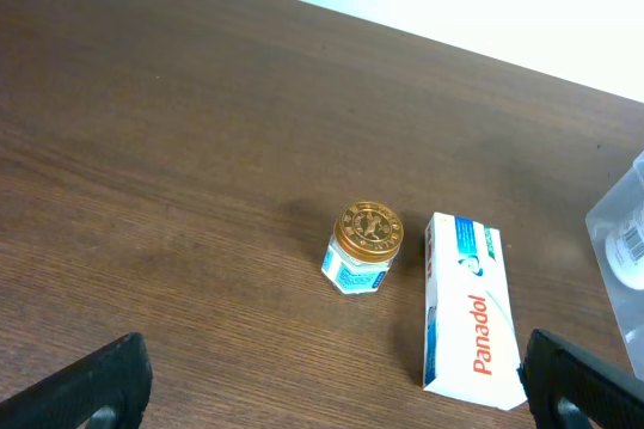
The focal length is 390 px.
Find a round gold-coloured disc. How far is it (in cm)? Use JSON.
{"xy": [369, 226], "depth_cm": 22.5}
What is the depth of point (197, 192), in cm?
28.3
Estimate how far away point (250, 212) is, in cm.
28.1
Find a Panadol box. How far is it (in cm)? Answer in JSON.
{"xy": [471, 342], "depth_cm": 21.7}
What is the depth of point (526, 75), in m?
0.54
